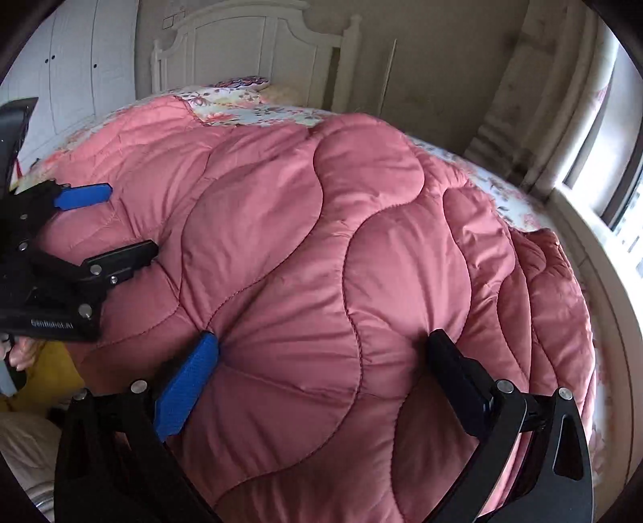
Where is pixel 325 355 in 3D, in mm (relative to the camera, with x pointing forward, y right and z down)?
(96, 1, 36)

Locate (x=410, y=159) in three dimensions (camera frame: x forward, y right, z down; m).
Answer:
(0.163, 0.065, -0.079)

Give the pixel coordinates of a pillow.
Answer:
(241, 85)

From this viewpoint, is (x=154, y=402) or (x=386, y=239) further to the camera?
(x=386, y=239)

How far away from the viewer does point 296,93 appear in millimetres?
1057

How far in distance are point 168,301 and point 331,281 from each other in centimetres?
8.5

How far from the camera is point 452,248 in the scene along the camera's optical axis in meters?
0.13

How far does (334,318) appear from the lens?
4.00 inches

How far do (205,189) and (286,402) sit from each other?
13.2 cm

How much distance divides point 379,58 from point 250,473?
4.345ft

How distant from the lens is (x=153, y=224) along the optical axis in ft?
0.45

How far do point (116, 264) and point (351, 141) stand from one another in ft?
0.58

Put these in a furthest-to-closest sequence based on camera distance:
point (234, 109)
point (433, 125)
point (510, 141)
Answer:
point (433, 125), point (510, 141), point (234, 109)

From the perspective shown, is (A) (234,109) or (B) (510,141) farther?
(B) (510,141)

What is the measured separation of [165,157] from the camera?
0.16 metres

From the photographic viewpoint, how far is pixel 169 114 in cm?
22.6

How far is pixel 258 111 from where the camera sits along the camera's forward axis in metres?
0.48

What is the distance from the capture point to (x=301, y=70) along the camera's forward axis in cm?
97.3
